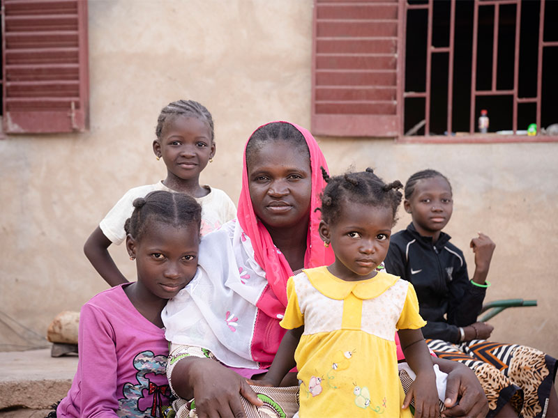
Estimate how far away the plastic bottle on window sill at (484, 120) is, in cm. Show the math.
Opposite edges: (483, 109), (483, 133)
Actual size ≈ 22.3 cm
Size in pixels = 133 - 109 = 24 px
Focal length ≈ 620 px
Distance from the camera = focal length × actual size / size in pixels = 620 × 22.3 / 24 = 576.1 cm
